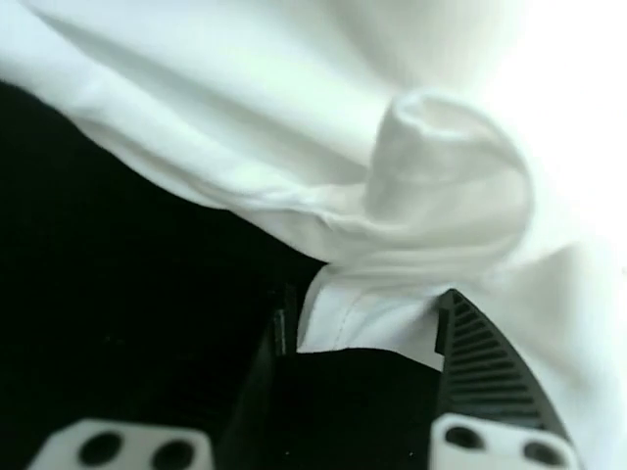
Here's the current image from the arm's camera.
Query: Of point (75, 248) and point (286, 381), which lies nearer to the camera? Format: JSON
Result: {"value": "point (75, 248)"}
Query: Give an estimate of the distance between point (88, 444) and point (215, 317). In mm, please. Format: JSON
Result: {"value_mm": 67}
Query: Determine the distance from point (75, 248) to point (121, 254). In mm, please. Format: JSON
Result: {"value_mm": 13}
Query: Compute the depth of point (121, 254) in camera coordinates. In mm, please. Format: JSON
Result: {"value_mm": 128}
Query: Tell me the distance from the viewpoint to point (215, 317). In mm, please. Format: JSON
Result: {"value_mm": 139}
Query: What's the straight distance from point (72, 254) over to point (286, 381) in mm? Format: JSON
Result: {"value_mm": 78}
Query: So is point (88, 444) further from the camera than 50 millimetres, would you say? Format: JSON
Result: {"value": true}
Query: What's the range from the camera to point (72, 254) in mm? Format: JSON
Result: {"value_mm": 128}
